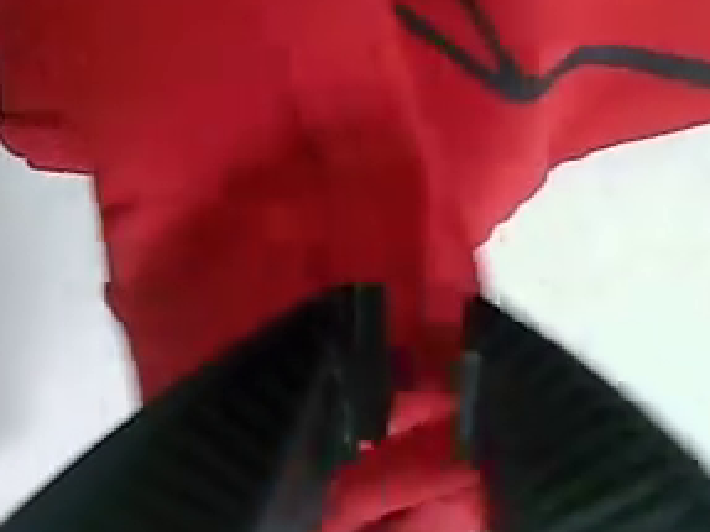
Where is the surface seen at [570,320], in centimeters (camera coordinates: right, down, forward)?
(4.2, 1.1, 21.8)

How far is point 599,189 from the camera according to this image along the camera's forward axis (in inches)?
7.94

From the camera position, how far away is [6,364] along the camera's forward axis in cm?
24.1

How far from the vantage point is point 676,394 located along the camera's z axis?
224 mm

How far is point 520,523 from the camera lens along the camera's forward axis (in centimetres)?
9.7

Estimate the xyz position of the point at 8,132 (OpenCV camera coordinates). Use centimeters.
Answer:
(-5.9, -2.3, 19.7)

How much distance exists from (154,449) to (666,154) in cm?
12.3

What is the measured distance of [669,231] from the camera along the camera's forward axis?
0.671 feet

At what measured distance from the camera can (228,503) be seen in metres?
0.099

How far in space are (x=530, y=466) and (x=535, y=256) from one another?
110mm

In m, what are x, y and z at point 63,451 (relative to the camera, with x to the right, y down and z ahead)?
(-0.063, 0.040, 0.252)

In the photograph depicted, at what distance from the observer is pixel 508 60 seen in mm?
161

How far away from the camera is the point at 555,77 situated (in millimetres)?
166

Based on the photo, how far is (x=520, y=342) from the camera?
126 millimetres
